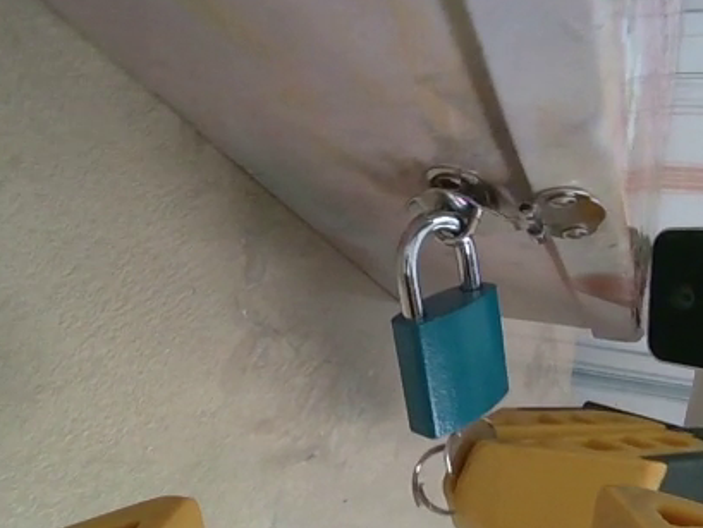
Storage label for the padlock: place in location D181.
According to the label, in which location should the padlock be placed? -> Location D181.
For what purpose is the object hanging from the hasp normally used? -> Securing something against unauthorised opening.
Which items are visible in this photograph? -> The photograph shows a teal padlock on a metal hasp, a pale panel, a beige wall, a metal ring, a black object and yellow gripper parts.
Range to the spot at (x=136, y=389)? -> 136 millimetres
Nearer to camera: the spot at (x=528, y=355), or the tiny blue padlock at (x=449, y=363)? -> the tiny blue padlock at (x=449, y=363)
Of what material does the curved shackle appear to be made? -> The shackle appears to be made of shiny, polished metal.
